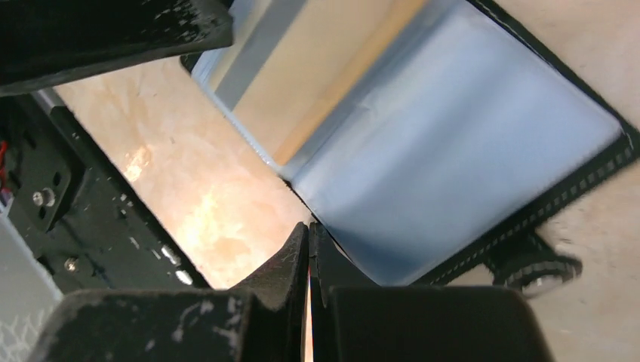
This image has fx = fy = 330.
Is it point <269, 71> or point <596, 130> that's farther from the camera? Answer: Probably point <269, 71>.
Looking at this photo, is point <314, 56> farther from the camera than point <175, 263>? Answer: nope
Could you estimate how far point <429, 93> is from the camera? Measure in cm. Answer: That's 11.8 cm.
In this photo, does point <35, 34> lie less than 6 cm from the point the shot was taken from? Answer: nope
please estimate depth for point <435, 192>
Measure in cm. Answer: Looks like 12.4 cm.
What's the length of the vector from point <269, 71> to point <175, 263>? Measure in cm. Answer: I'd say 13.1 cm.
